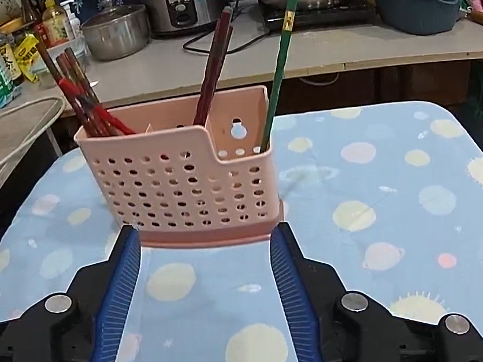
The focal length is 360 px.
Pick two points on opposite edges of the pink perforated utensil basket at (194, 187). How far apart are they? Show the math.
Actual size ≈ 15.9 cm
Opposite edges: (168, 100), (188, 247)
Size in pixels = √((188 - 168)² + (247 - 100)²) = 148 px
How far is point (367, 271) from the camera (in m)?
0.297
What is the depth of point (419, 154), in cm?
40.9
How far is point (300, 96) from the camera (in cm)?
75.5
